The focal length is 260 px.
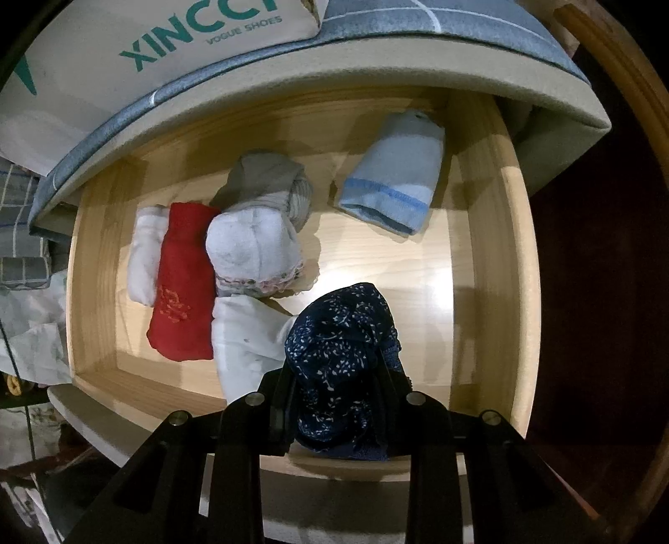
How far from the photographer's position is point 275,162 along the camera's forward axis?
0.595 feet

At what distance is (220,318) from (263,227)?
7.5 centimetres

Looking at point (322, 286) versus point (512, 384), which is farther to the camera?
point (322, 286)

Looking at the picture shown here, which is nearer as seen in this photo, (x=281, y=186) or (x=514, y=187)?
(x=514, y=187)

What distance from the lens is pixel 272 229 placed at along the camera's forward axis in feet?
0.486

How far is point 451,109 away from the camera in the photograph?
178 mm

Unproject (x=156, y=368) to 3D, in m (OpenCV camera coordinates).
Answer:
(-0.195, 0.094, 0.222)

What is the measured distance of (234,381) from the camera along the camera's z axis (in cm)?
16.2

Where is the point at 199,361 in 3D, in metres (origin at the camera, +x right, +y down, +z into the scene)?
(-0.129, 0.075, 0.215)

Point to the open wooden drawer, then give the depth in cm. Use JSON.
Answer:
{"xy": [485, 268], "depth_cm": 16.1}

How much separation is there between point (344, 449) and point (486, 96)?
0.226m

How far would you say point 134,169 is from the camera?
246 millimetres

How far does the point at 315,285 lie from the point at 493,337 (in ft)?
0.456

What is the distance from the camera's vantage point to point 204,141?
0.237 m

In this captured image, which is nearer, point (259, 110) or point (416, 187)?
point (416, 187)

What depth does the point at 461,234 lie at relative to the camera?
0.188m

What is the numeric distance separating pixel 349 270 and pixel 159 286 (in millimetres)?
150

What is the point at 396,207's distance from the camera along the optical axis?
0.164m
